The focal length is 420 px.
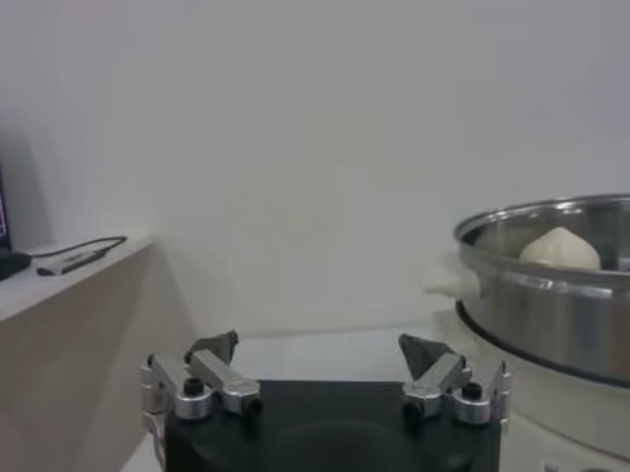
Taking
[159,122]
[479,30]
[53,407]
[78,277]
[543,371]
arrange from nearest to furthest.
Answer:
[543,371] → [78,277] → [479,30] → [159,122] → [53,407]

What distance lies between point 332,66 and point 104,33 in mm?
380

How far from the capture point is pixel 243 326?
0.748 meters

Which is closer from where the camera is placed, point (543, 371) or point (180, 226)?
point (543, 371)

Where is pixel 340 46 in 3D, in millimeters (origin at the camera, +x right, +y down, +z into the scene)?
(39, -291, 651)

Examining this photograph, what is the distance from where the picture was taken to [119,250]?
2.043 feet

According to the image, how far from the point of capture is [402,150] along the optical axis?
0.670 metres

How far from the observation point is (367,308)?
72.2 cm

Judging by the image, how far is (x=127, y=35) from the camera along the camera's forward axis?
2.219ft

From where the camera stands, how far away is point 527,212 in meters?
0.465

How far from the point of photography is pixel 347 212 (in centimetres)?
69.5

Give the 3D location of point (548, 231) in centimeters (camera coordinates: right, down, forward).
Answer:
(25.7, -0.5, 47.0)

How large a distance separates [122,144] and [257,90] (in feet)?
0.818

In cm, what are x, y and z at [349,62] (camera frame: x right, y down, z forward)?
(5.3, -26.8, 65.3)

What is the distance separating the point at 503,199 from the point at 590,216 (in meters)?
0.212

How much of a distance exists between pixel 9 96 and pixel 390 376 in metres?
0.780

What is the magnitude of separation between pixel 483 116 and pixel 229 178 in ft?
1.356

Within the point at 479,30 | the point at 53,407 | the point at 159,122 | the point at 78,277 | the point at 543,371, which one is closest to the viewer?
the point at 543,371

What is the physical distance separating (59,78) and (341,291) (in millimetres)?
599

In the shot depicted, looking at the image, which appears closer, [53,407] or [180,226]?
[180,226]

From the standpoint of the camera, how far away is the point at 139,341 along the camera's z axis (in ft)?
2.544

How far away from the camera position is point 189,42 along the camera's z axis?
66.9 cm

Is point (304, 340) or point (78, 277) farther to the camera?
point (304, 340)
